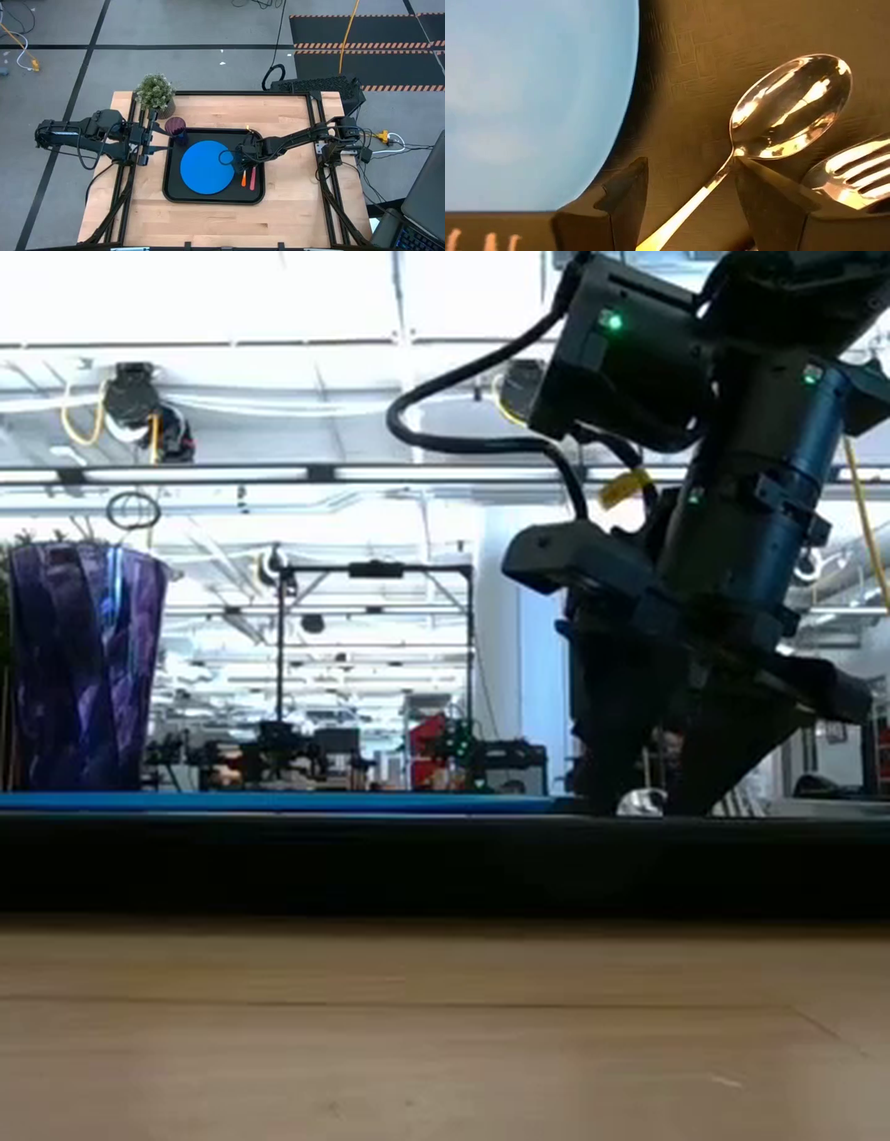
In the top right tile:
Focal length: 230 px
To aim straight at the spoon at (777,122), how far up or down in the gripper's frame should the gripper travel? I need it in millimetres. A rough figure will do. Just the number. Positive means down.
-24

Relative to my gripper, is the fork at (855,171) on the left or the right?
right

How big is the sideways gap from the hand to the spoon at (777,122), and which way? I need it in millimetres. A rough figure will do. Just the number. Count left as positive.
-37

